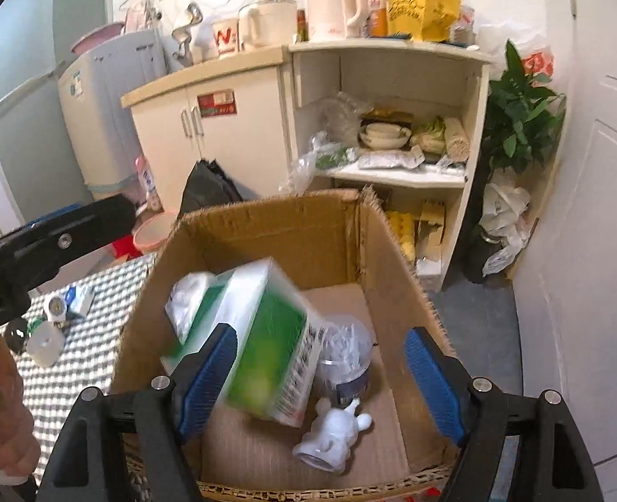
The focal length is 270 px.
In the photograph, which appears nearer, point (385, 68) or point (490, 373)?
point (490, 373)

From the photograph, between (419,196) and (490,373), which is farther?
(419,196)

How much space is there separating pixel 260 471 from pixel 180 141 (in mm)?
952

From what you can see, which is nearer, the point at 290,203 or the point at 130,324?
the point at 130,324

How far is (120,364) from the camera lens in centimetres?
15.1

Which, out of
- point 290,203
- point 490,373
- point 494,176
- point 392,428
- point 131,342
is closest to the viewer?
point 131,342

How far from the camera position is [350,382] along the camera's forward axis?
0.725ft

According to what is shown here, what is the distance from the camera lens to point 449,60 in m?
0.666

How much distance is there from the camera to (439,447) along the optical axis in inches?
5.49

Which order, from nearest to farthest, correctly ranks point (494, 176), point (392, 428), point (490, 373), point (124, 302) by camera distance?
1. point (392, 428)
2. point (124, 302)
3. point (490, 373)
4. point (494, 176)

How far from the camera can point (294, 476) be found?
198 mm

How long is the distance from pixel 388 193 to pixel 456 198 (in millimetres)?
334

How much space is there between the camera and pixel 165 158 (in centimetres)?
90.4

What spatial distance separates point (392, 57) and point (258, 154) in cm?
59.1

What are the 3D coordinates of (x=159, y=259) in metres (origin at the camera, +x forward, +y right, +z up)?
(0.243, -0.148, -0.008)

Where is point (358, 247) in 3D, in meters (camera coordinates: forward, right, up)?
(0.335, 0.061, 0.004)

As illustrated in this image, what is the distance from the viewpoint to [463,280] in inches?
37.55

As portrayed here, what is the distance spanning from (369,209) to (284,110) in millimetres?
505

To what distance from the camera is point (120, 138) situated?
0.883 meters

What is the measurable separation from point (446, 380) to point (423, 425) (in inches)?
5.83

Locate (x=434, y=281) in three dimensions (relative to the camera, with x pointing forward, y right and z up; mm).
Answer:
(918, 459, -111)

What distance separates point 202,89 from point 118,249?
0.801 meters

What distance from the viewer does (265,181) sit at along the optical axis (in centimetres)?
81.4
